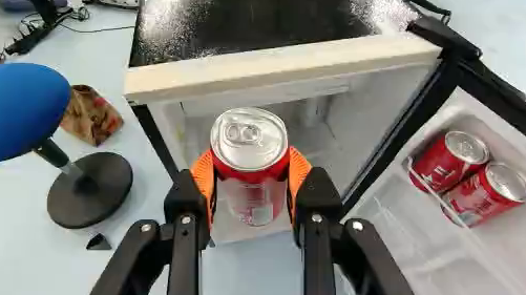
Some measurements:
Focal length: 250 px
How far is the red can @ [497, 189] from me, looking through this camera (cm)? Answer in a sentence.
The range from the camera to the red can @ [497, 189] is 29.7 cm.
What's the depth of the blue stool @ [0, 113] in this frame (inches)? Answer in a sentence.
The blue stool @ [0, 113] has a depth from the camera of 21.5 in.
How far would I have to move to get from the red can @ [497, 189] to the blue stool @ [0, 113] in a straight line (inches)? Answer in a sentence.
The real-world distance between the red can @ [497, 189] and the blue stool @ [0, 113] is approximately 35.2 in.
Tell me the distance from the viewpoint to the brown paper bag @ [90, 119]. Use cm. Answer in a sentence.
Seen from the camera, the brown paper bag @ [90, 119] lies at a depth of 108.1 cm.
